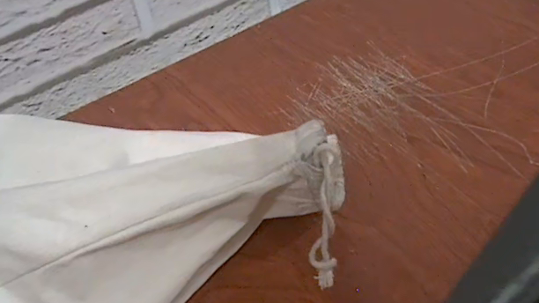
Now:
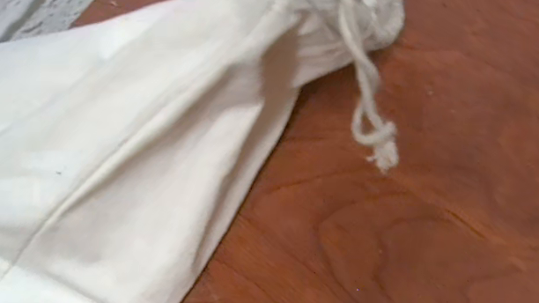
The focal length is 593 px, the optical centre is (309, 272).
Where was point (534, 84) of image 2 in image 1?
[421, 265]
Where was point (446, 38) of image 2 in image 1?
[369, 217]
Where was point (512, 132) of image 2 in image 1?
[402, 292]
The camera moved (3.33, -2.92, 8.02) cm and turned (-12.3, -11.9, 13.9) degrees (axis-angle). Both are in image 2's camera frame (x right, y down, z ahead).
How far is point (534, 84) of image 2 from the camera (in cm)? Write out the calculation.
Match in image 1: (421, 265)
Lens distortion: small, but non-square pixels can throw off triangulation
Depth by eye ≈ 24.4 cm
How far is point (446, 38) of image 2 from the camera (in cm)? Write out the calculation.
Match in image 1: (369, 217)
Lens distortion: small, but non-square pixels can throw off triangulation
Depth by eye ≈ 27.2 cm
